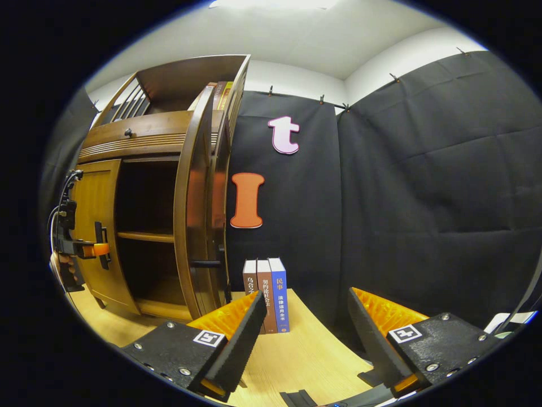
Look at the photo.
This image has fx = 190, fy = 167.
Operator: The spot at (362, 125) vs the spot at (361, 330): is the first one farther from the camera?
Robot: yes
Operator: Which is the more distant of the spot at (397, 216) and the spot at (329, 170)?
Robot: the spot at (329, 170)
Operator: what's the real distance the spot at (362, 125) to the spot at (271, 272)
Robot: 96.3 centimetres
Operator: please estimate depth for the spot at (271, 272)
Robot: 36.1 centimetres
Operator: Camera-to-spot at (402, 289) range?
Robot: 47.8 centimetres
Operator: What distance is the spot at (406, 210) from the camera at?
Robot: 54.8 centimetres
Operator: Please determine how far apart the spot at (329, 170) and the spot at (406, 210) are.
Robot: 46.0 centimetres
